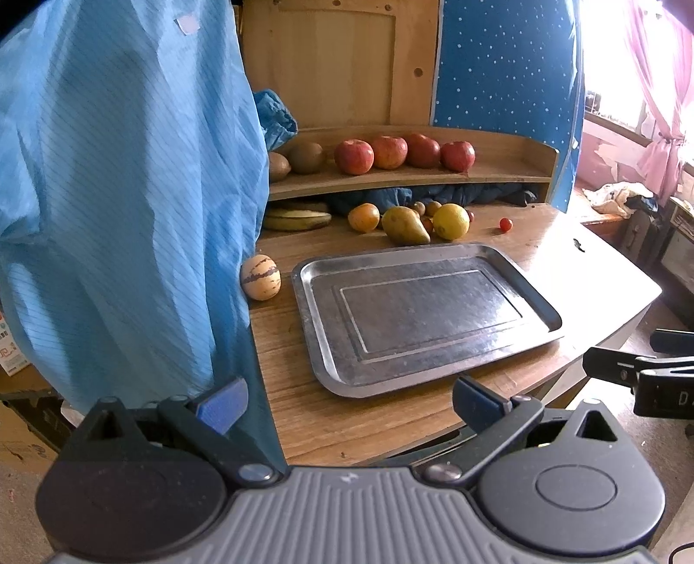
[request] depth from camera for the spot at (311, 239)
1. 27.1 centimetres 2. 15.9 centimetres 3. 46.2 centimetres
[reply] 3. 46.2 centimetres
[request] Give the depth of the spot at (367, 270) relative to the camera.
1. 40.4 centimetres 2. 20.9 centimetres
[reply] 1. 40.4 centimetres
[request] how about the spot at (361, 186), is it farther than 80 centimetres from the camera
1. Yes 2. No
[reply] 2. No
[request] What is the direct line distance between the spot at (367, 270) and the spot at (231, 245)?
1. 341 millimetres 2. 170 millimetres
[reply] 2. 170 millimetres
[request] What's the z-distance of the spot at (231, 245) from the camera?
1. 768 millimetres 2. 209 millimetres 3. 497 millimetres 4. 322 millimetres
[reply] 4. 322 millimetres
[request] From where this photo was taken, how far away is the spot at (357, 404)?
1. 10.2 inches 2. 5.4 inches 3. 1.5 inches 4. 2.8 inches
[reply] 1. 10.2 inches
